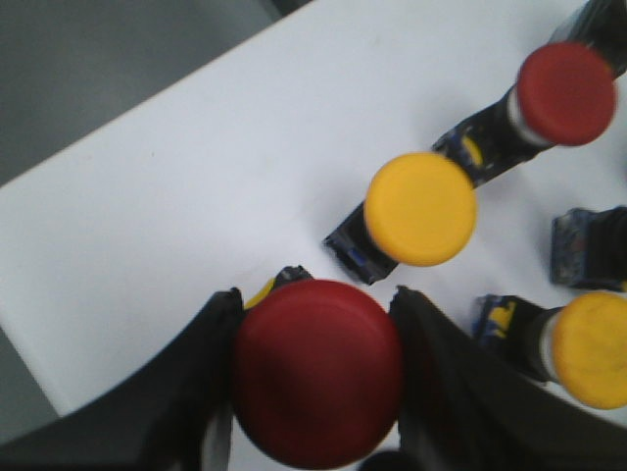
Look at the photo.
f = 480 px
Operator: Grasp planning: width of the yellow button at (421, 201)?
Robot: 37 mm
